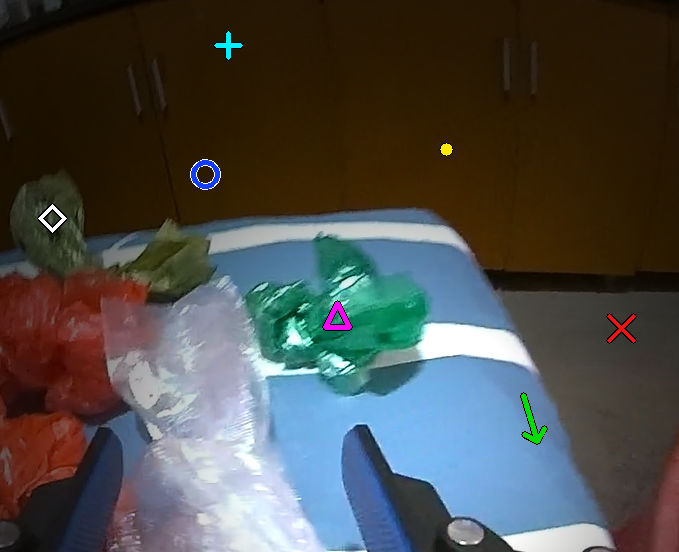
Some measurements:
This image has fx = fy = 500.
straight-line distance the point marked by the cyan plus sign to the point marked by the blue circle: 29.2 centimeters.
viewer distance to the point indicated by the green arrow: 21.0 centimeters.
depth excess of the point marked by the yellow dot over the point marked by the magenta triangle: 73.9 centimeters.
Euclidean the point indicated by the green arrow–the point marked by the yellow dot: 85.0 centimeters.
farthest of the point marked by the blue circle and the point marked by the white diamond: The point marked by the blue circle.
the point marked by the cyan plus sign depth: 88.3 centimeters.
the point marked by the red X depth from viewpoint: 103.8 centimeters.
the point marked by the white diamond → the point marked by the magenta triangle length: 22.4 centimeters.
